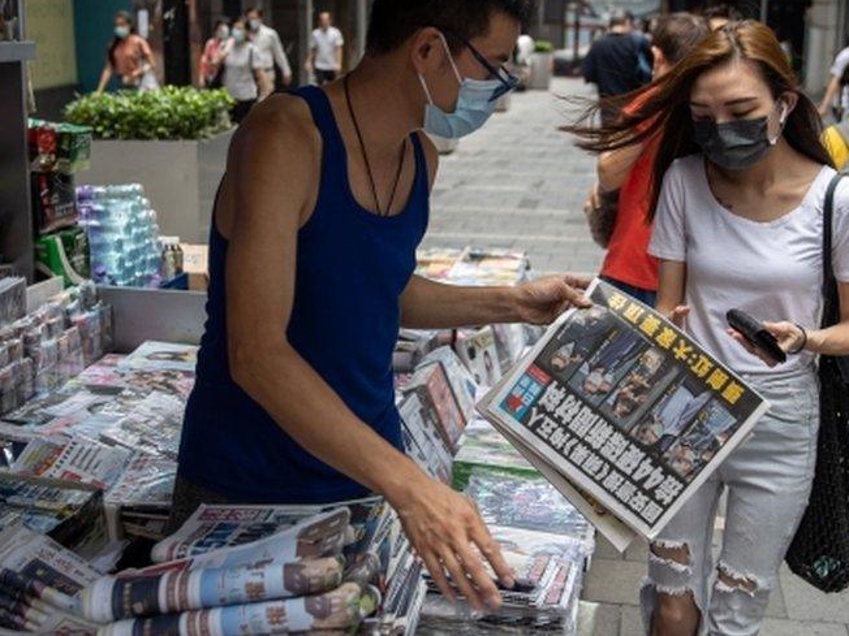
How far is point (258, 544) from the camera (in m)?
1.932
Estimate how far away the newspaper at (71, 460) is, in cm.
322.1
